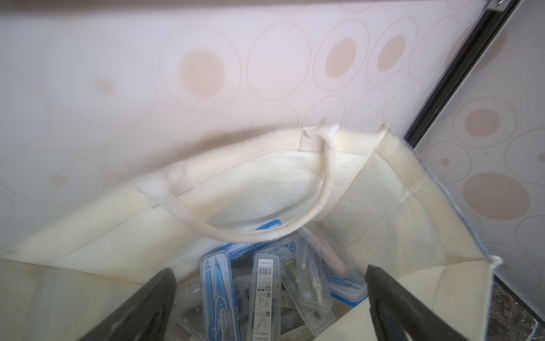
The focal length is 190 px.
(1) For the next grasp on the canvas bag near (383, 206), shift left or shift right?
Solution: Right.
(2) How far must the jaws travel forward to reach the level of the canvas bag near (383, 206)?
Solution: 5.7 inches.
